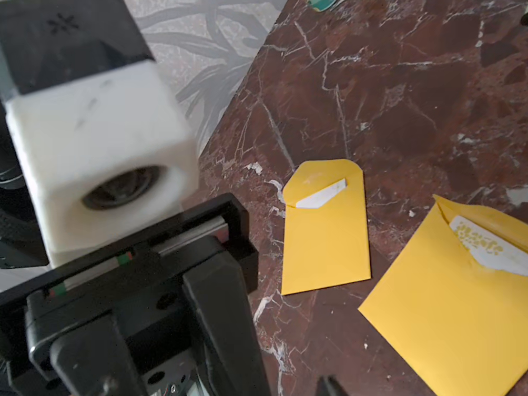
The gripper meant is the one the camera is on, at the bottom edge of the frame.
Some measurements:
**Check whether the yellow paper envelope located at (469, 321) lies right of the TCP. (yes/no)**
Yes

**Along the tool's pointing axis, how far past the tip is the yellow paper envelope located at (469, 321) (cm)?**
12.1

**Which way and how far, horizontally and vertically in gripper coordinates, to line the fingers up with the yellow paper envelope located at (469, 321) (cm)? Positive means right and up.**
(17.7, -10.1)

